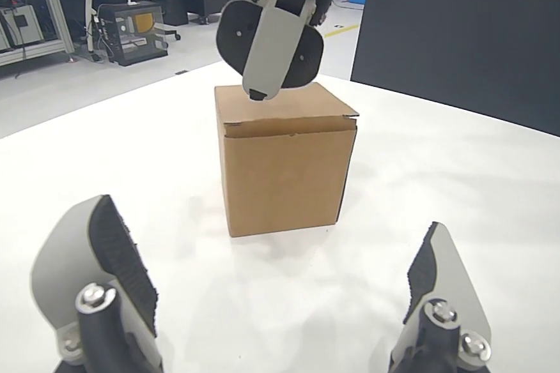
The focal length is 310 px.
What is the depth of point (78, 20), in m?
2.708
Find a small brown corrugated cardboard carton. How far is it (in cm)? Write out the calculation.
Position in the image: (284, 149)
Edges: (221, 162), (351, 151)
Span in the image = √((351 − 221)² + (162 − 151)²) = 130 px
Physical span ≈ 8.3 cm
Depth = focal length × physical span ÷ span in the image = 310 × 8.3 ÷ 130 = 19.8 cm
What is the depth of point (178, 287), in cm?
19.1
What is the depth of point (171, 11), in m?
3.786
